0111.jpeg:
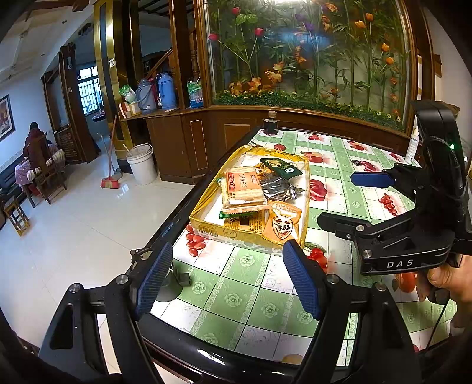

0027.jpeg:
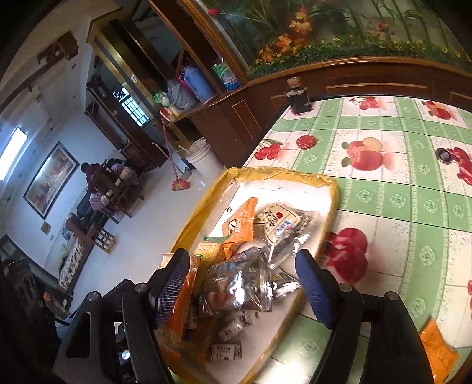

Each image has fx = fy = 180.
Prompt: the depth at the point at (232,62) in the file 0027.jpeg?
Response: About 100.0 centimetres.

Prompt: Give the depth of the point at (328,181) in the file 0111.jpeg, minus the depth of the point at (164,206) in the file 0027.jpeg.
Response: -181.6 centimetres.

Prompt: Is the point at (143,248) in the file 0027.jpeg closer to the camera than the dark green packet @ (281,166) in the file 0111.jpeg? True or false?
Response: False.

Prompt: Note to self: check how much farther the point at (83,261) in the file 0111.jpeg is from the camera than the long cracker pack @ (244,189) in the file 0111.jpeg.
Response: About 80.1 centimetres.

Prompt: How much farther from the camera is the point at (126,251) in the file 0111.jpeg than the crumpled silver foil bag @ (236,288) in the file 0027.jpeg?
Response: 103.0 centimetres.

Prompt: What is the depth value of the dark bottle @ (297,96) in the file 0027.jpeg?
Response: About 38.9 centimetres.

